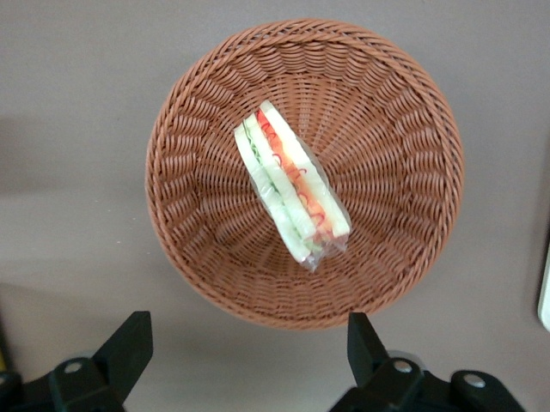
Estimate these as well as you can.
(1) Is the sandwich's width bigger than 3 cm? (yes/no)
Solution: Yes.
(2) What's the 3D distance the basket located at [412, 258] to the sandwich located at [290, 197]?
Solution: 15.4 cm.
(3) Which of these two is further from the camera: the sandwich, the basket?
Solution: The basket.
